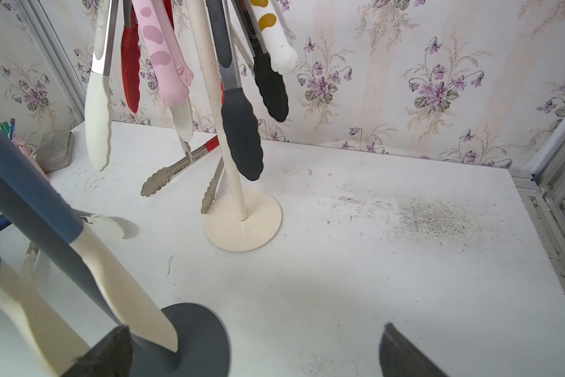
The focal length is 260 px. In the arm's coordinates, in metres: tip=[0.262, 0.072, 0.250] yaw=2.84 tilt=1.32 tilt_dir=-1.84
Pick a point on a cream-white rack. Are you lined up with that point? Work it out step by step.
Cream-white rack: at (243, 221)
Spot straight below the gripper: below the image
Offset right in the image ~ -0.042 m
Offset up in the image ~ 0.280 m
Image right, in the arm's axes = (cos(yaw), sin(yaw)) = (cos(2.84), sin(2.84)) = (-0.955, 0.297)
Image up, in the arm's axes = (-sin(yaw), cos(yaw)) = (-0.297, -0.955)
Move = offset right * image right + offset up * image up = -0.042 * (-0.955, 0.297) + 0.280 * (-0.297, -0.955) = (-0.043, -0.280) m
Goal = tip + move = (0.262, 0.072) + (-0.043, -0.280) = (0.219, -0.208) m
Length of the move = sqrt((-0.043)**2 + (-0.280)**2) = 0.283 m
Lined up (within 0.02 m)? 0.283 >= 0.02, so no
